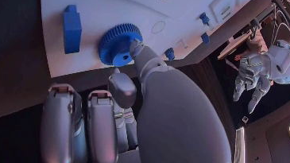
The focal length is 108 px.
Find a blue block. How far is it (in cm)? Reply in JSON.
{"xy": [72, 28], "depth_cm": 6.0}
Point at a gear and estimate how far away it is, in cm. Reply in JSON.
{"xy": [119, 42], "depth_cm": 12.1}
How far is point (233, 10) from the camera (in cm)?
19.1
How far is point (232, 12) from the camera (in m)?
0.20
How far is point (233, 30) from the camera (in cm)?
41.3
